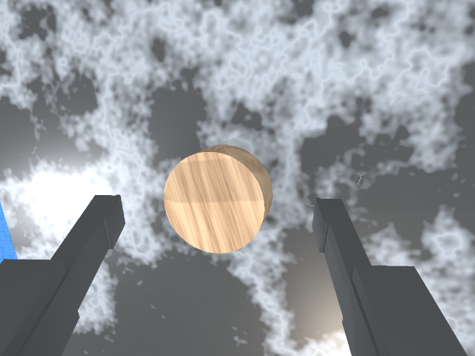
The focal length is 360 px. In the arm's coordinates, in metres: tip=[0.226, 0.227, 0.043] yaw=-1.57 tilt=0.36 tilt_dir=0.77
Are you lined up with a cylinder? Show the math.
Cylinder: pixel (218, 198)
Spot straight below the gripper: (223, 205)
Offset right in the image ≈ -0.002 m
Offset up in the image ≈ 0.004 m
Image right, in the arm's axes = (cos(yaw), sin(yaw)) = (cos(-1.57), sin(-1.57)) = (0.001, -1.000)
Image up, in the arm's axes = (-sin(yaw), cos(yaw)) = (1.000, 0.001)
Move = offset right * image right + offset up * image up = -0.002 * (0.001, -1.000) + 0.004 * (1.000, 0.001) = (0.004, 0.002) m
Target = tip + move = (0.226, 0.227) + (0.004, 0.002) = (0.230, 0.229) m
Distance to move = sqrt(0.004^2 + 0.002^2) = 0.004 m
Lined up (within 0.02 m)? 0.004 < 0.02, so yes
